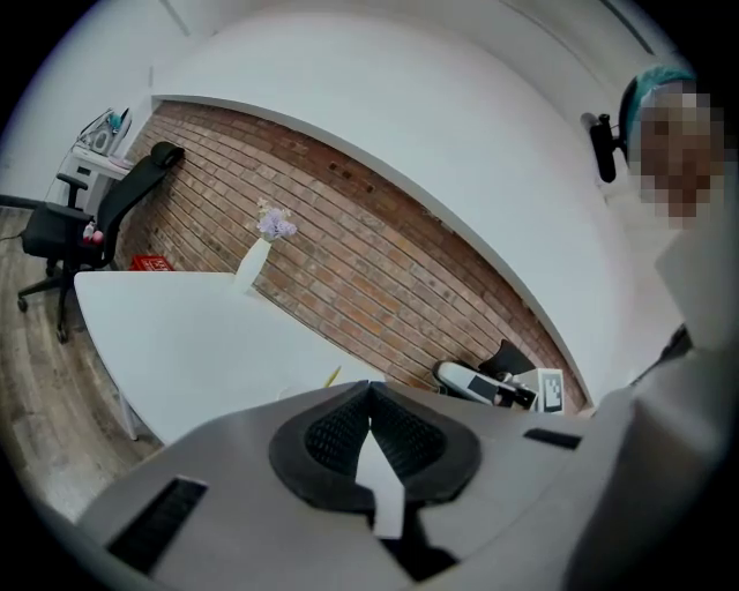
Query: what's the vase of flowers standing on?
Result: a white table
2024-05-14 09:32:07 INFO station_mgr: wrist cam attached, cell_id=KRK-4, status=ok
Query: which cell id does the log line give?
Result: KRK-4
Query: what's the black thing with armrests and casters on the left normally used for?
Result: It's an office chair, used for sitting at a desk.
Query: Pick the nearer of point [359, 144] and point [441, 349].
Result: Point [359, 144].
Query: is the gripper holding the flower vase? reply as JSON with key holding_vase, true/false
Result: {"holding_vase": false}
